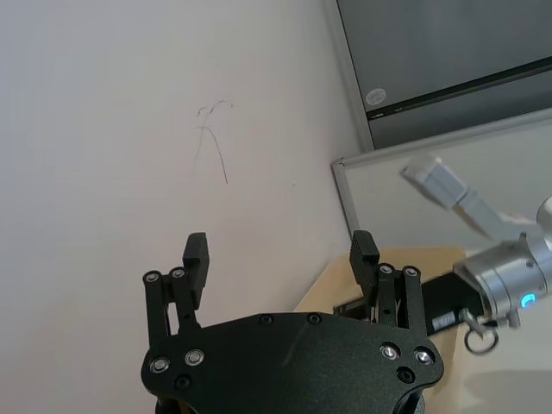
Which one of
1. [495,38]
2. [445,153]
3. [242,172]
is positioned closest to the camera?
[242,172]

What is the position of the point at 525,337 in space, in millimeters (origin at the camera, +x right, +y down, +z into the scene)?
(364, 185, 492)

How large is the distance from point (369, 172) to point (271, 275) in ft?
1.308

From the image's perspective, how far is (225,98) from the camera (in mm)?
626

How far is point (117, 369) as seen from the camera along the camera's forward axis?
1.366ft

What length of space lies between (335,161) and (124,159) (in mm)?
606

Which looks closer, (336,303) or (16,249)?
(16,249)

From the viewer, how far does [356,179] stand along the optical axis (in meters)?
0.912

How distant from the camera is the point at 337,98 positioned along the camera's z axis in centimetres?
102.5

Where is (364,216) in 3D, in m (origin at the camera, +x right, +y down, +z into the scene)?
(0.241, 0.014, 0.935)

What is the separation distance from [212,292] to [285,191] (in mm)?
297

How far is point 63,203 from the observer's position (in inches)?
15.15

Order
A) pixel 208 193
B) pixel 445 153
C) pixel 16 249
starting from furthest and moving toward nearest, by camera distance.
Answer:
pixel 445 153
pixel 208 193
pixel 16 249

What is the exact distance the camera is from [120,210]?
1.442 feet

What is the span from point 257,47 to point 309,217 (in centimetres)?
39.7

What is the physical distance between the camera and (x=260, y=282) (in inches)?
25.73

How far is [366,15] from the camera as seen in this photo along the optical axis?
1.007 m

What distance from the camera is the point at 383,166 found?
0.867 metres

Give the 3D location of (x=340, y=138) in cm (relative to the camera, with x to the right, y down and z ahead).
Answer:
(18.9, -21.5, 100.9)

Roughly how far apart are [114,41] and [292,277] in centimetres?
53.7

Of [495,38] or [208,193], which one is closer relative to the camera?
[208,193]

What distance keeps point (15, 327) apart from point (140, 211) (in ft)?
0.612

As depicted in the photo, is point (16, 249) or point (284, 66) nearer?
point (16, 249)
